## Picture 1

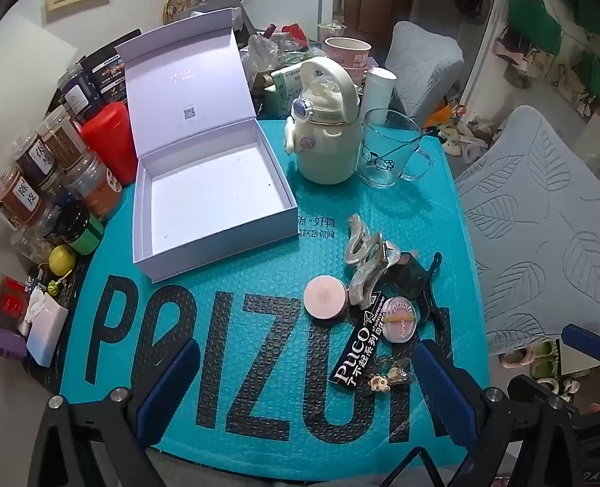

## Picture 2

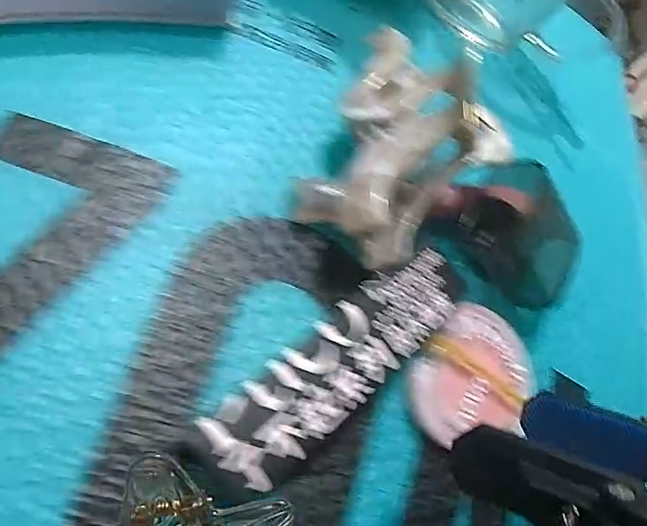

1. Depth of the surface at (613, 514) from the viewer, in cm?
10.0 centimeters.
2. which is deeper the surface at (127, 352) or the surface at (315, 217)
The surface at (315, 217).
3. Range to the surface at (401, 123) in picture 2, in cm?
19.7 centimeters.
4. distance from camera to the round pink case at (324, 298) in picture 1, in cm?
28.7 centimeters.
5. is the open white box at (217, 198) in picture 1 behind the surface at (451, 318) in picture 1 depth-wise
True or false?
True.
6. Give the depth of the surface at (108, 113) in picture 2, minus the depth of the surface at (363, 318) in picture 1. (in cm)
-9.2 centimeters.
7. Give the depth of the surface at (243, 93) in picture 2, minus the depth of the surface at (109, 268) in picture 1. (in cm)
-11.3 centimeters.
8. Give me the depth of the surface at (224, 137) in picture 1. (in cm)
42.6 centimeters.
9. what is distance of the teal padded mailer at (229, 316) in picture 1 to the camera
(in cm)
30.3 centimeters.
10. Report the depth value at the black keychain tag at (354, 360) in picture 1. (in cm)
25.4 centimeters.
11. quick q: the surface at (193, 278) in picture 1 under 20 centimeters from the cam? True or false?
False.
